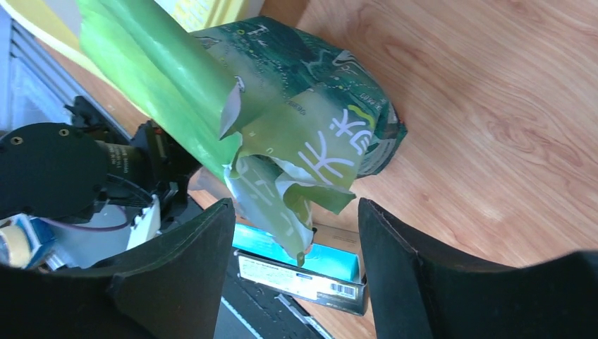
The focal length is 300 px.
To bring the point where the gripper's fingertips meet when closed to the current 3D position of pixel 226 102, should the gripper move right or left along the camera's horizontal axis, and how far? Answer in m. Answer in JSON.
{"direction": "left", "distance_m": 0.026}

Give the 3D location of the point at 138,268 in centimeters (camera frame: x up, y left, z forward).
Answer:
(-2.2, 3.4, 6.5)

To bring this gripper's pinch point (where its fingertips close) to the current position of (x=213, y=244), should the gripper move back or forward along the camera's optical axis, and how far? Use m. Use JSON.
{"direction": "back", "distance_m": 0.041}

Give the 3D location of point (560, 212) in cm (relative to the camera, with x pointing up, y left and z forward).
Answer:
(-4.3, -25.0, 28.4)

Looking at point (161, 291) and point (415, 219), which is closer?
point (161, 291)

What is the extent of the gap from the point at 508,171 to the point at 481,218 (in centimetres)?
5.6

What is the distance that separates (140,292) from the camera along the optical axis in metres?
0.061

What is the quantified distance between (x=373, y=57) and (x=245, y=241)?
0.279 meters

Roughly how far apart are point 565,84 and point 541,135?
0.149ft

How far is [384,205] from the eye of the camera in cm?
36.0

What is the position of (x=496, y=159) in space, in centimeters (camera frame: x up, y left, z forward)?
(0.8, -19.7, 29.4)

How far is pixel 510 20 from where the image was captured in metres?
0.259

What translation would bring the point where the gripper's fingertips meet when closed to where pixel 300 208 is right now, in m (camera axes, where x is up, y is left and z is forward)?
(-0.005, -0.003, 0.017)

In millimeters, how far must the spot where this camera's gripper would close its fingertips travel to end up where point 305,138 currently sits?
44

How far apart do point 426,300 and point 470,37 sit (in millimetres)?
287

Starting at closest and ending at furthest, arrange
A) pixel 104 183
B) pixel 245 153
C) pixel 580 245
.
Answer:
pixel 245 153
pixel 104 183
pixel 580 245

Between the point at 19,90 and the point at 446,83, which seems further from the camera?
the point at 19,90

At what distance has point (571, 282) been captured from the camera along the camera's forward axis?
0.035m

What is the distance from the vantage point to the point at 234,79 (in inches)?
4.66

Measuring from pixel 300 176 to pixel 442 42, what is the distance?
221 millimetres

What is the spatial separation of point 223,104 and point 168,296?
0.227 ft

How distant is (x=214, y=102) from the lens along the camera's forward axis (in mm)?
114

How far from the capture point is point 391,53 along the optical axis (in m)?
0.308

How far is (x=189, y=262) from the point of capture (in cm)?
8.6

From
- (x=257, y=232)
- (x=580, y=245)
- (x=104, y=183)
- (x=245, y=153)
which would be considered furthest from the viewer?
(x=257, y=232)

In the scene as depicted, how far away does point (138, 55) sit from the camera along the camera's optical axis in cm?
16.4

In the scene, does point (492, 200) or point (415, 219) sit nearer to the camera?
point (492, 200)
